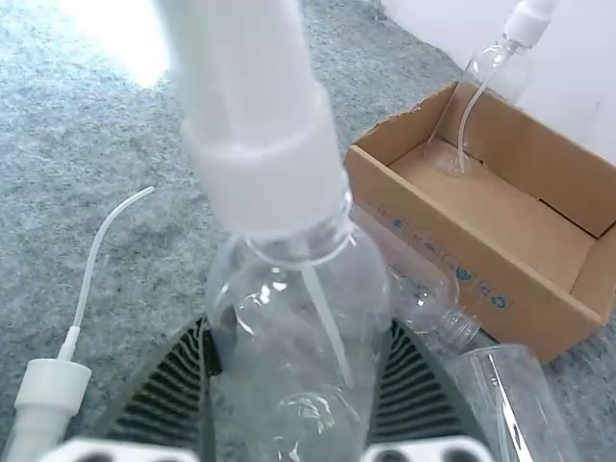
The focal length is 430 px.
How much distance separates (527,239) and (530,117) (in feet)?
0.288

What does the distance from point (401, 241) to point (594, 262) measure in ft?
0.448

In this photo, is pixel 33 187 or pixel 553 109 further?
pixel 553 109

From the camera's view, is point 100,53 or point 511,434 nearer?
point 511,434

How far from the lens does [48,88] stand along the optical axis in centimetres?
27.9

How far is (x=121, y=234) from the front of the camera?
0.228 meters

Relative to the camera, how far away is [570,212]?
1.077ft

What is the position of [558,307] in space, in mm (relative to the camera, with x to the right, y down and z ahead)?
(121, 38, 217)

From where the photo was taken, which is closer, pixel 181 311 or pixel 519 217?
pixel 181 311

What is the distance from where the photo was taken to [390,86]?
1.246ft

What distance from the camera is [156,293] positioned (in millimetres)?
212

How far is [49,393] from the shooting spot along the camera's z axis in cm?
16.4

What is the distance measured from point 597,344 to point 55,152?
0.333 metres

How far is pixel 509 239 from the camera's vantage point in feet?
0.988

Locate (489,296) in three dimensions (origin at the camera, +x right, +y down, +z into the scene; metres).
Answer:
(0.096, 0.036, 0.241)

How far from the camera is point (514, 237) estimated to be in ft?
0.997

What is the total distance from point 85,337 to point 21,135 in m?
0.137
